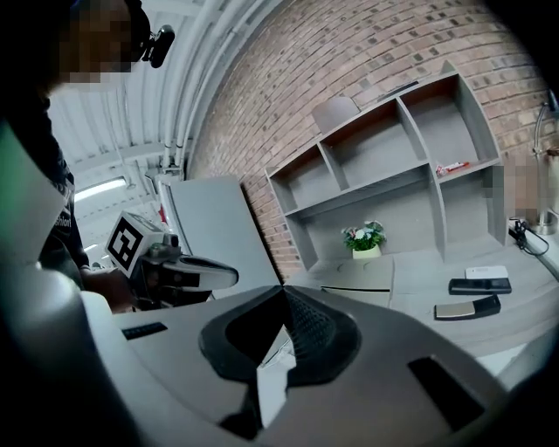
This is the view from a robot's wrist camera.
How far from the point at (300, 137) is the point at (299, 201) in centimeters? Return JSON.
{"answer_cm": 34.9}

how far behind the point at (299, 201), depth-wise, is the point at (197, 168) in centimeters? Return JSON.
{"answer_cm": 105.9}

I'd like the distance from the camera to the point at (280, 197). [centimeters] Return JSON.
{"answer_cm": 68.3}

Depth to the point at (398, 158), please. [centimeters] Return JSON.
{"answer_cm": 37.3}

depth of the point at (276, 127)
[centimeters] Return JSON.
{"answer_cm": 69.5}

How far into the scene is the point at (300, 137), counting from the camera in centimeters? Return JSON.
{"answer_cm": 62.6}

